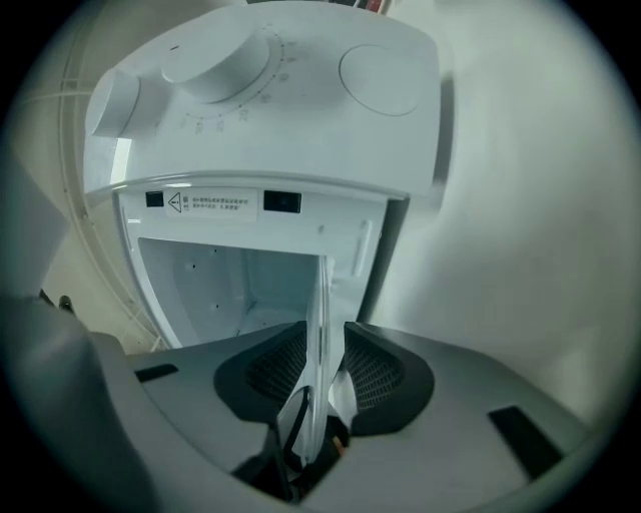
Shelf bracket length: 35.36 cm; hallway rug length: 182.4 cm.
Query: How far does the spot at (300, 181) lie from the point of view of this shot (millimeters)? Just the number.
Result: 65
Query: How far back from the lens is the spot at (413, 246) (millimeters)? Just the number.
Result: 92
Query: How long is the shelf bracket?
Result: 35.36 cm
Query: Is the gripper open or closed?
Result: The gripper is mostly closed, with its fingers on either side of a thin white panel.
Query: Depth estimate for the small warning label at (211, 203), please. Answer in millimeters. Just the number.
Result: 77
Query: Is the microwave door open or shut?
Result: The microwave door is open.
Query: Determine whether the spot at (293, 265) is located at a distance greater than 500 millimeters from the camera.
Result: no
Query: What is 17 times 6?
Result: 17 times 6 is 102.
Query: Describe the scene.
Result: A wrist or gripper camera looks down on a white microwave-like appliance with round dials on its front. Two grey fingers with black ridged pads reach toward it from the bottom of the view, and plain pale surfaces surround it.
